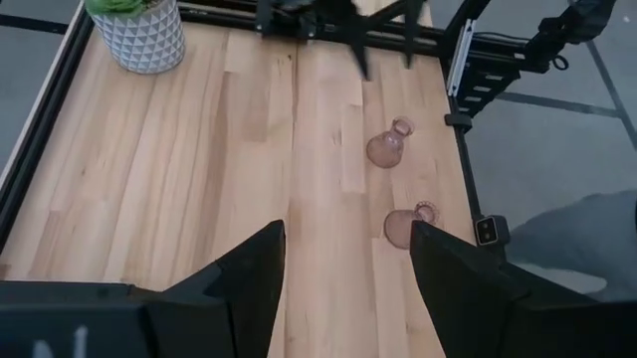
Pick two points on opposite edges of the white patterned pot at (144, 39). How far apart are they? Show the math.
Real span ≈ 12.2 cm
Edge pixels: (108, 47), (182, 32)
Apparent span = √((182 - 108)² + (47 - 32)²) = 76 px
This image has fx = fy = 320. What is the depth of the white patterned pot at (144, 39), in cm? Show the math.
Distance = focal length × real span / apparent span = 320 × 12.2 / 76 = 51.4 cm
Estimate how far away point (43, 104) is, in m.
0.516
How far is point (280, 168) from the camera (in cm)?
56.0
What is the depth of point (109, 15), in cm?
47.3
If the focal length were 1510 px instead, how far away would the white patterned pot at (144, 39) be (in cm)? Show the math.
Distance = focal length × real span / apparent span = 1510 × 12.2 / 76 = 242.4 cm
